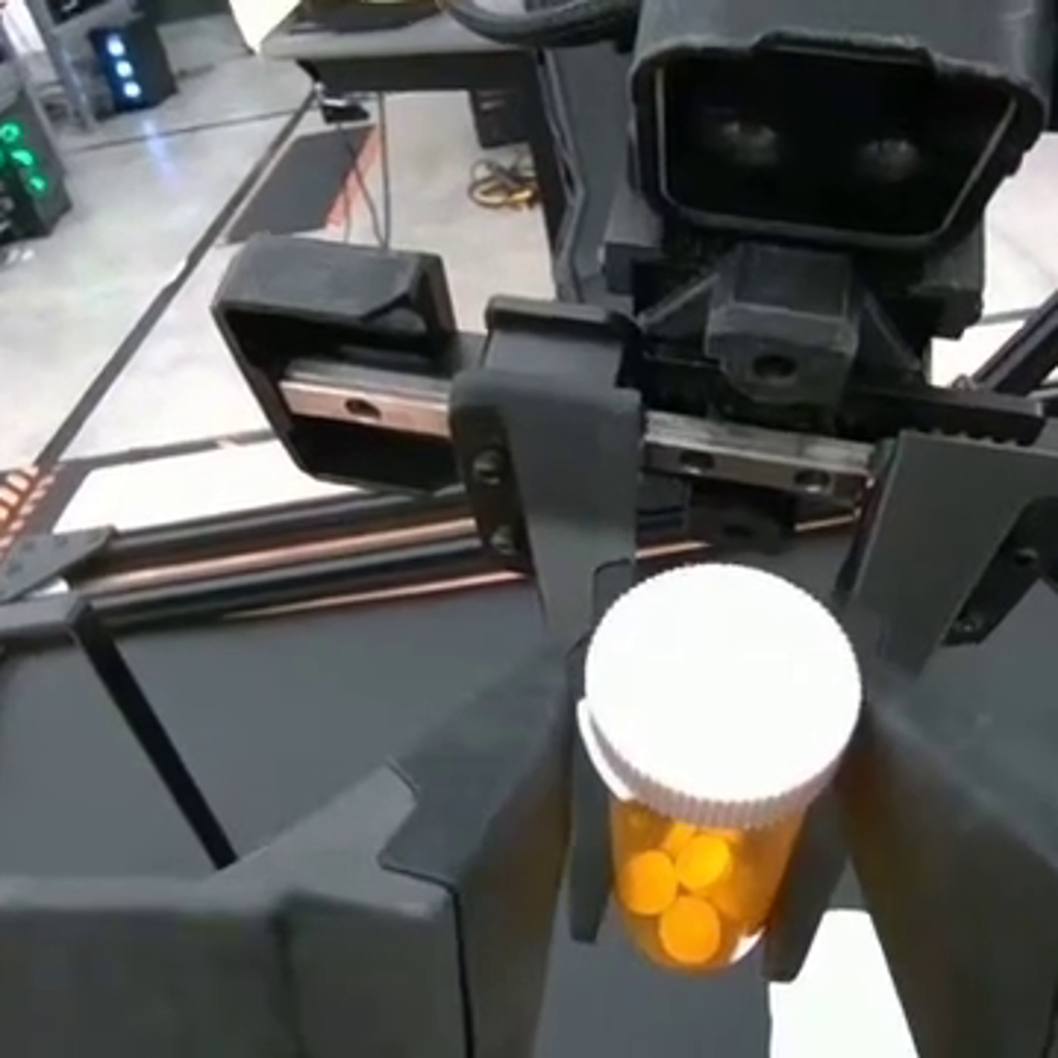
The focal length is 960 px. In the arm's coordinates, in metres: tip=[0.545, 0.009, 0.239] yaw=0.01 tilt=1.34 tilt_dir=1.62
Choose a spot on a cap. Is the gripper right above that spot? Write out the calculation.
Cap: pixel (724, 689)
Where the gripper would land: (696, 705)
Error right in the picture ≈ 0.004 m
Error up in the picture ≈ -0.013 m
Picture right, in the arm's axes = (cos(yaw), sin(yaw)) = (cos(0.01), sin(0.01)) = (1.000, 0.010)
Picture up, in the arm's axes = (-sin(yaw), cos(yaw)) = (-0.010, 1.000)
Move = error right · picture right + error up · picture up = 0.004 · (1.000, 0.010) + (-0.013) · (-0.010, 1.000) = (0.004, -0.013) m
New position = tip + move = (0.545, 0.009) + (0.004, -0.013) = (0.549, -0.004) m
Distance to move = √(0.004² + (-0.013)²) = 0.014 m
Lined up (within 0.02 m)? 0.014 < 0.02, so yes
